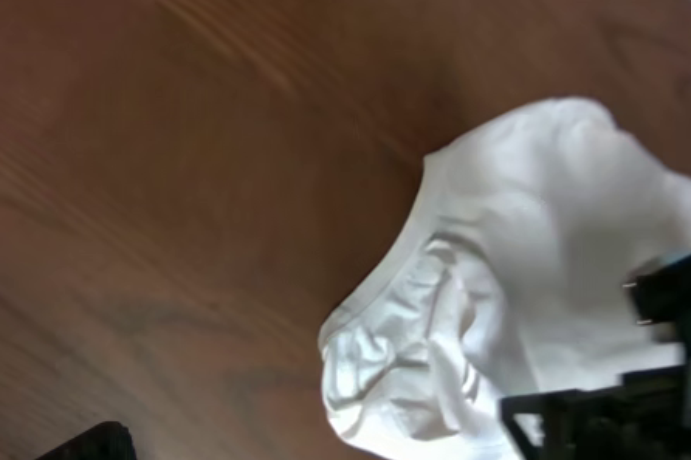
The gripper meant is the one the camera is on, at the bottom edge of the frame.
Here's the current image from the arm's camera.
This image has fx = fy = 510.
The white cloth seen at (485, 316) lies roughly 0.287 m from the fingertips.
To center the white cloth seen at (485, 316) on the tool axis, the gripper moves 0.093 m right and 0.120 m down.
